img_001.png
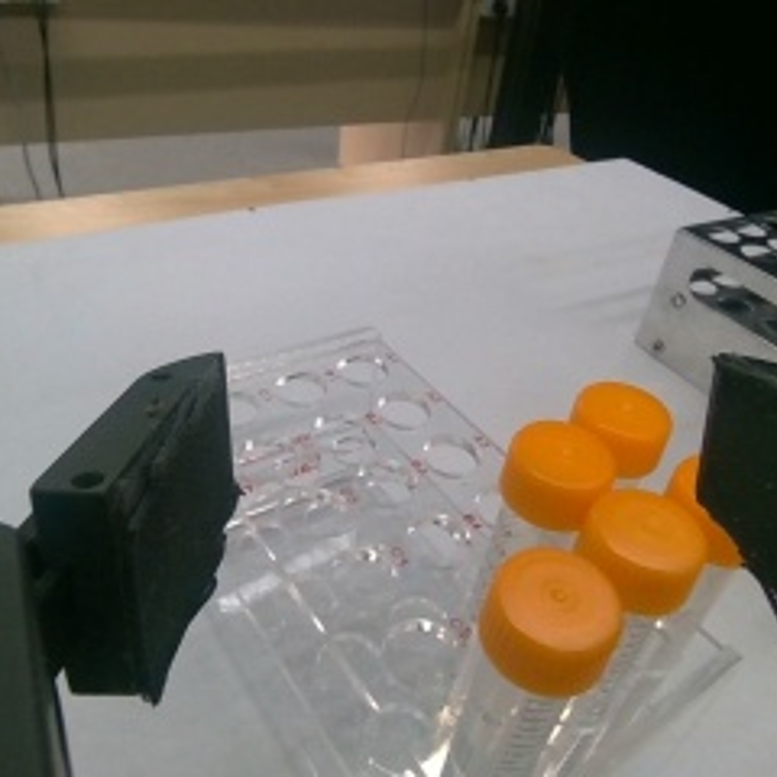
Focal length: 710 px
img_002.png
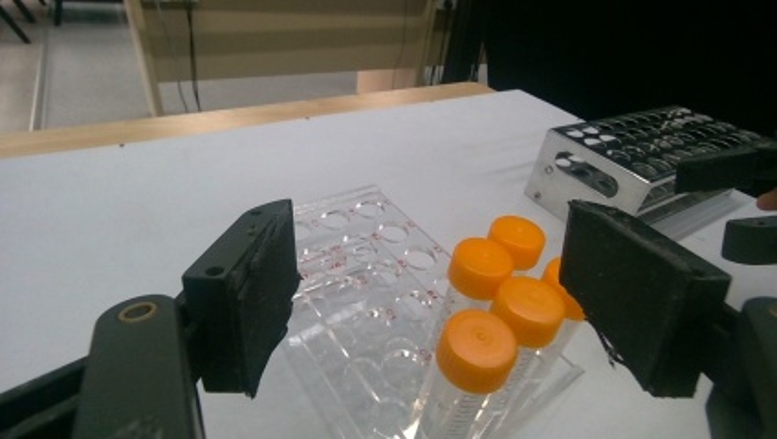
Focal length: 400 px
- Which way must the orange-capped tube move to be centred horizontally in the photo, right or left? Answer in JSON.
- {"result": "left"}
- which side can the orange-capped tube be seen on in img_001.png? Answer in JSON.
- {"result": "right"}
